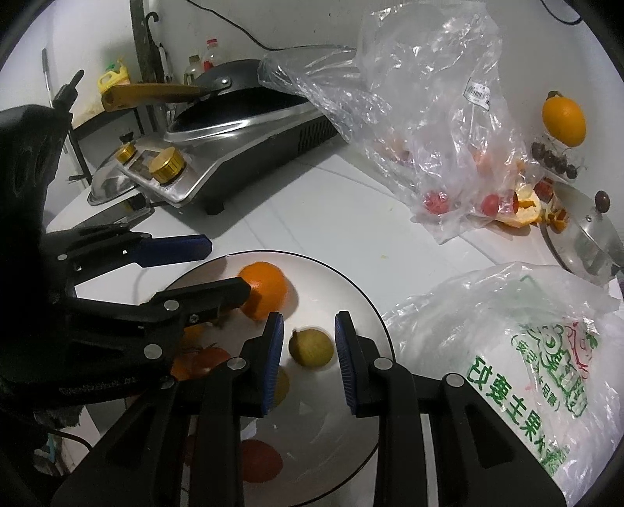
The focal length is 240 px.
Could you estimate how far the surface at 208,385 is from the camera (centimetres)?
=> 6.6 centimeters
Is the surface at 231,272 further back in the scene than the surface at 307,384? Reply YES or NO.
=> YES
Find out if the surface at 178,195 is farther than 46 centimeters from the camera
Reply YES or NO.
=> NO
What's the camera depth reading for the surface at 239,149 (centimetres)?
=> 22.1 centimeters
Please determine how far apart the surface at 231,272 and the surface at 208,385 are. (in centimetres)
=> 12.1 centimeters
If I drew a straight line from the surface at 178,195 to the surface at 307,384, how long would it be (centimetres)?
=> 19.3 centimeters
